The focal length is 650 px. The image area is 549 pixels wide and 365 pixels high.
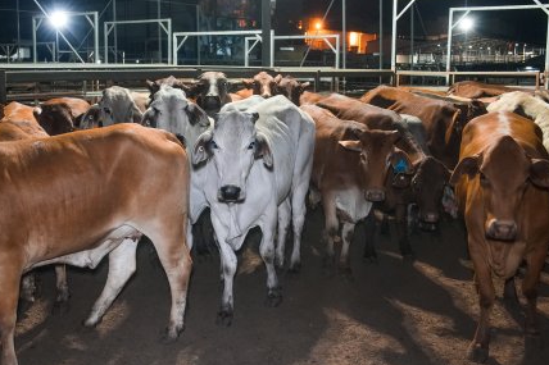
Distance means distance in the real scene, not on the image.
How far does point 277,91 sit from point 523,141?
5151 millimetres

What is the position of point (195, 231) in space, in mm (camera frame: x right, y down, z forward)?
(-938, 578, 7721)

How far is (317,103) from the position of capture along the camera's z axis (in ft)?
33.8

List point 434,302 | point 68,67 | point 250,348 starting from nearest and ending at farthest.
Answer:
point 250,348, point 434,302, point 68,67

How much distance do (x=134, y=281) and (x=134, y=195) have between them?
7.03 feet

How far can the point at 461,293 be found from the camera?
21.7 feet

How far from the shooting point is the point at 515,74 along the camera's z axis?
612 inches

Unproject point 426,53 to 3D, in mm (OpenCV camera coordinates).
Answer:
(6890, -5895, 30075)

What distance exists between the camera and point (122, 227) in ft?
16.3

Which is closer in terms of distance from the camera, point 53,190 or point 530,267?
point 53,190

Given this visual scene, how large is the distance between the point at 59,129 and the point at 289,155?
2563 mm

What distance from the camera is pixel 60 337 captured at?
17.4 feet

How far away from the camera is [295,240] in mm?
7347

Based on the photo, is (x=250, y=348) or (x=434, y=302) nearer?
(x=250, y=348)

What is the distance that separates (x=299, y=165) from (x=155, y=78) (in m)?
4.26

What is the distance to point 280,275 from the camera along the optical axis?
22.3ft

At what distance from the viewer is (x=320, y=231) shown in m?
9.16

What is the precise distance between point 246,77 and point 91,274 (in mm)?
7392

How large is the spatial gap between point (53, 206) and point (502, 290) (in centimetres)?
444

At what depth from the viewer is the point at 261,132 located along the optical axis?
6.24 meters

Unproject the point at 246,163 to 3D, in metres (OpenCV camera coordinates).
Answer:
(-0.24, -0.17, 5.74)

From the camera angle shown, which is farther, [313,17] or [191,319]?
[313,17]

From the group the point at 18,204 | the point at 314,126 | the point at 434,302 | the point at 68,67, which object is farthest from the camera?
the point at 68,67
